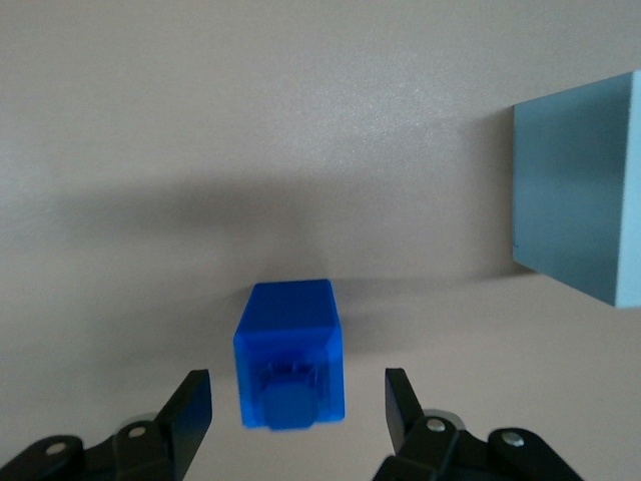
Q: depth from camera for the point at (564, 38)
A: Approximately 20.7 cm.
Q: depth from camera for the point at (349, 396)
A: Approximately 23.9 cm.
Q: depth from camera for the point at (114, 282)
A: Approximately 21.7 cm.
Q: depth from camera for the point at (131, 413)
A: Approximately 23.3 cm.
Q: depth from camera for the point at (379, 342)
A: Approximately 23.3 cm.
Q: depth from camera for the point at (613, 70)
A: Approximately 21.2 cm.
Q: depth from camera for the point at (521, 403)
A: Approximately 24.7 cm.
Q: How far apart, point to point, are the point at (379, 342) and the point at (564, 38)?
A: Approximately 19.8 cm.
